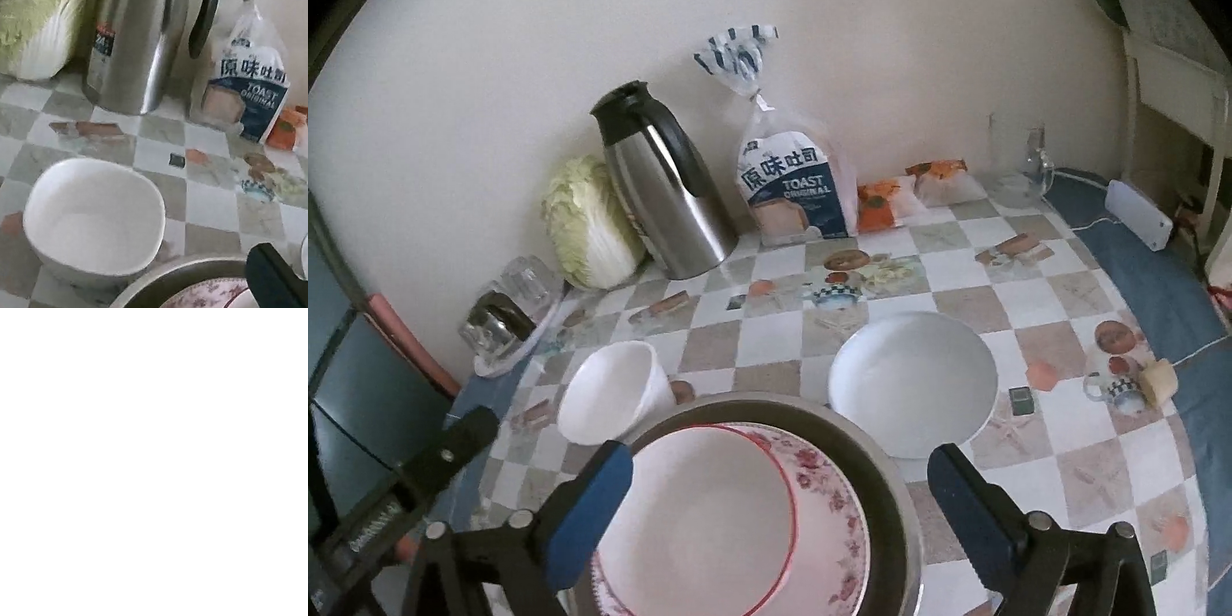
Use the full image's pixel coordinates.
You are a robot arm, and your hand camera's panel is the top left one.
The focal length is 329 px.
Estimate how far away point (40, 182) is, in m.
0.272
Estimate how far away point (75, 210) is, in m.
0.320
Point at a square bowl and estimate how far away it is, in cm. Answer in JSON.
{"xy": [95, 217], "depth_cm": 31.7}
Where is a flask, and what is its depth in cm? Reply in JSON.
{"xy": [145, 16], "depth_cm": 39.1}
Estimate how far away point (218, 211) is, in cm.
36.6
